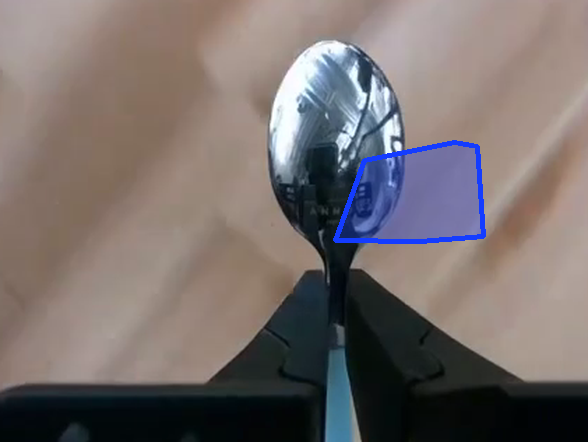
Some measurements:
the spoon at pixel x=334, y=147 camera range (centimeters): 9.3
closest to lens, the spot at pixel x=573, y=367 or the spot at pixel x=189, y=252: spot at pixel x=189, y=252
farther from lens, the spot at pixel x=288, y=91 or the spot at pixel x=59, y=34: spot at pixel x=59, y=34
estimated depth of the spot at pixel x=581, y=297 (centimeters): 19.4
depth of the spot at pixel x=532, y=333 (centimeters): 19.3
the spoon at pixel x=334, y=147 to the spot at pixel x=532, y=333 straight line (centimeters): 15.1
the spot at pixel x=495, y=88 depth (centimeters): 17.9
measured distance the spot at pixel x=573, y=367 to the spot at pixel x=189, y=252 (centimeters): 17.2
